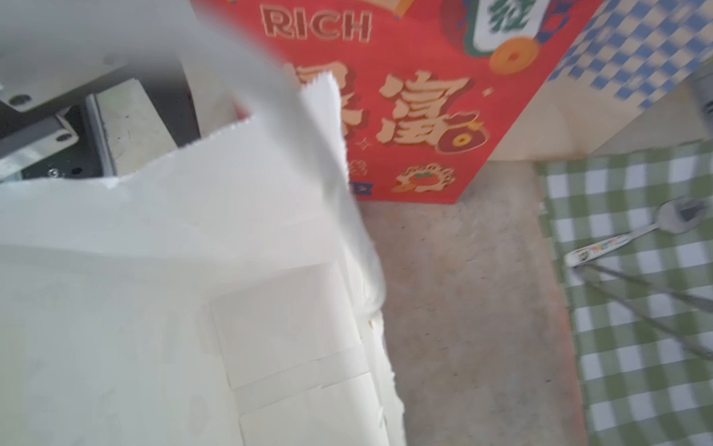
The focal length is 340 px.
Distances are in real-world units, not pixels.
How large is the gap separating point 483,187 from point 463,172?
3.32 inches

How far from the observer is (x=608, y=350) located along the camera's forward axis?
34.0cm

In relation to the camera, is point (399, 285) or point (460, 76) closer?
point (460, 76)

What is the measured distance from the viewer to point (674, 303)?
35.0 centimetres

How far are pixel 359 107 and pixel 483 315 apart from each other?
0.785 feet

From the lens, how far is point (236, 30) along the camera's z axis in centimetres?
20.7

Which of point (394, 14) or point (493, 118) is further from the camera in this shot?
point (493, 118)

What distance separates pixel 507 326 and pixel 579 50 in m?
0.243

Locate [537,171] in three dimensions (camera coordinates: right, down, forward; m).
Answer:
(0.209, -0.053, 0.390)

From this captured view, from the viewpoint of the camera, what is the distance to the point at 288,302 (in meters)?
0.350

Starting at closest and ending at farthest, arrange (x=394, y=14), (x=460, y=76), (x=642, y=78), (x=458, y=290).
(x=394, y=14), (x=460, y=76), (x=642, y=78), (x=458, y=290)

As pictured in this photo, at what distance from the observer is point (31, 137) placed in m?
0.185

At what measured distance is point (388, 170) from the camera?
32.3 cm

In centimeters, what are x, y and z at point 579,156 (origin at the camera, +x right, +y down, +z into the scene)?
(25.1, -6.8, 37.9)

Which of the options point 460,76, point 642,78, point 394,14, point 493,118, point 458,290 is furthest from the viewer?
point 458,290

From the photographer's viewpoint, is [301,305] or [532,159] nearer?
[301,305]

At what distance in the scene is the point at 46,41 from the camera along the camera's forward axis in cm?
15.3

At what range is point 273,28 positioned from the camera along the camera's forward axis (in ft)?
0.668

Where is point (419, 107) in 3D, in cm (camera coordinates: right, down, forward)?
(4.5, -7.3, 24.4)

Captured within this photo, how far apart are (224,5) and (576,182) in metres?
0.375

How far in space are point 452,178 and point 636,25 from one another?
16.3cm

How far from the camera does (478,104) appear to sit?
23.7 cm

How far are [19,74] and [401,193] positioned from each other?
282 mm
